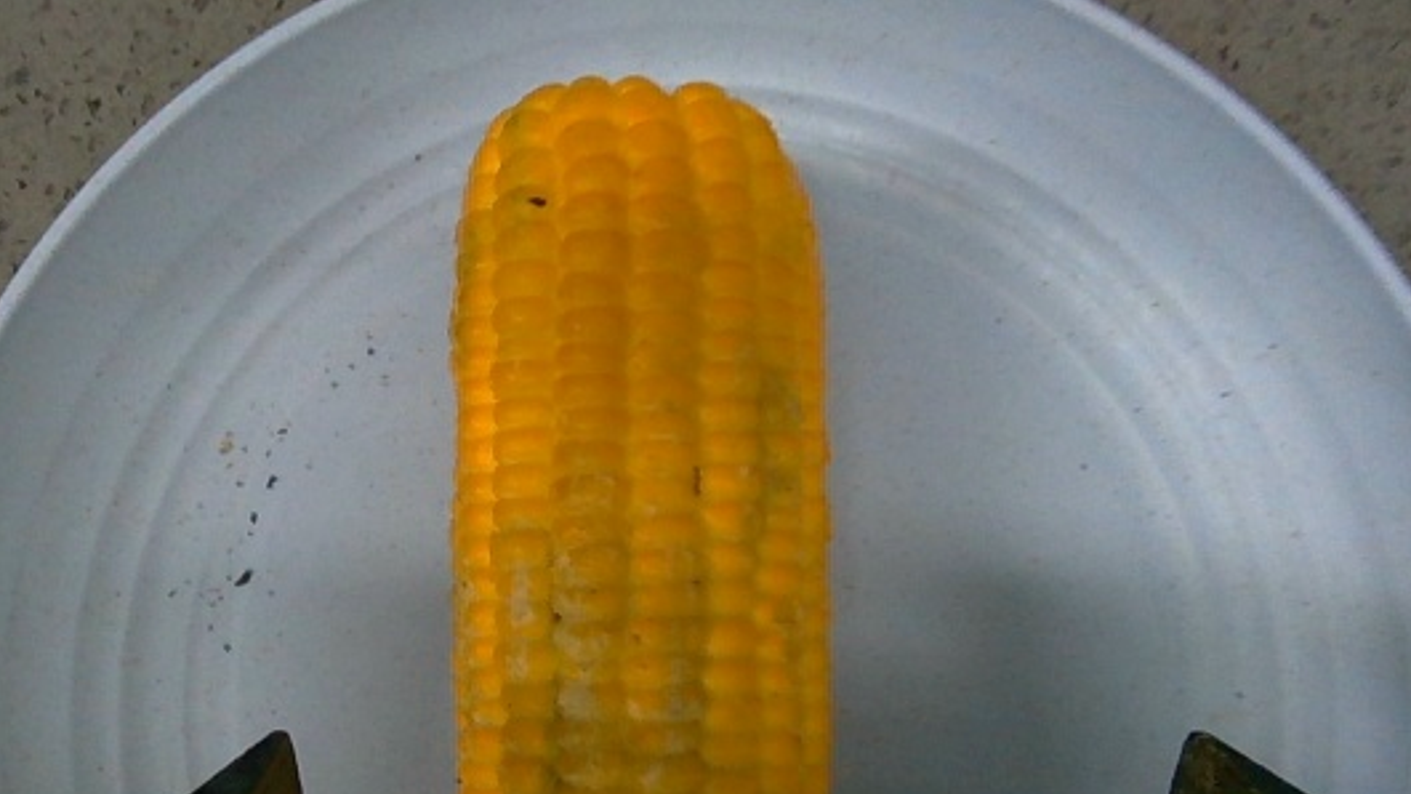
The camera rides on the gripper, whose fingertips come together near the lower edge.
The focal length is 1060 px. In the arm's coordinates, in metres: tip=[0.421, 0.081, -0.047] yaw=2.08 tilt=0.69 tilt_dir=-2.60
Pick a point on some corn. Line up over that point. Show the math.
Corn: at (637, 321)
Where the gripper would land: (704, 752)
Offset right in the image ~ -0.008 m
Offset up in the image ~ 0.048 m
Image right, in the arm's axes = (cos(yaw), sin(yaw)) = (cos(2.08), sin(2.08)) = (-0.487, 0.873)
Image up, in the arm's axes = (-sin(yaw), cos(yaw)) = (-0.873, -0.487)
Move = offset right * image right + offset up * image up = -0.008 * (-0.487, 0.873) + 0.048 * (-0.873, -0.487) = (-0.038, -0.030) m
New position = tip + move = (0.421, 0.081) + (-0.038, -0.030) = (0.383, 0.051) m
Length of the move = sqrt((-0.038)**2 + (-0.030)**2) = 0.048 m
Already lined up (within 0.02 m)? 0.048 >= 0.02, so no
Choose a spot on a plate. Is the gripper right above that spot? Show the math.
Plate: at (1156, 467)
Where the gripper would land: (704, 752)
Offset right in the image ~ 0.072 m
Offset up in the image ~ 0.042 m
Image right, in the arm's axes = (cos(yaw), sin(yaw)) = (cos(2.08), sin(2.08)) = (-0.487, 0.873)
Image up, in the arm's axes = (-sin(yaw), cos(yaw)) = (-0.873, -0.487)
Move = offset right * image right + offset up * image up = 0.072 * (-0.487, 0.873) + 0.042 * (-0.873, -0.487) = (-0.072, 0.042) m
New position = tip + move = (0.421, 0.081) + (-0.072, 0.042) = (0.349, 0.123) m
Length of the move = sqrt((-0.072)**2 + 0.042**2) = 0.083 m
Lined up (within 0.02 m)? 0.083 >= 0.02, so no
